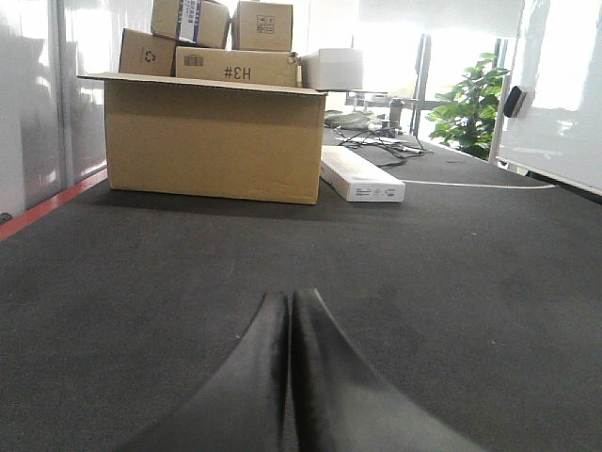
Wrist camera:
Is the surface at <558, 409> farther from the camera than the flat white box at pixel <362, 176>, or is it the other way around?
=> flat white box at pixel <362, 176>
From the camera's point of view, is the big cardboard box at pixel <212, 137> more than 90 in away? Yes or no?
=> no
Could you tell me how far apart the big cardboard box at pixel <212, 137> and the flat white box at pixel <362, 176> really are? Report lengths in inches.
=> 14.9
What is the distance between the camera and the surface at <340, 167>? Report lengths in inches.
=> 48.2
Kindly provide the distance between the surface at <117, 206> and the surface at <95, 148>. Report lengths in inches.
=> 15.1
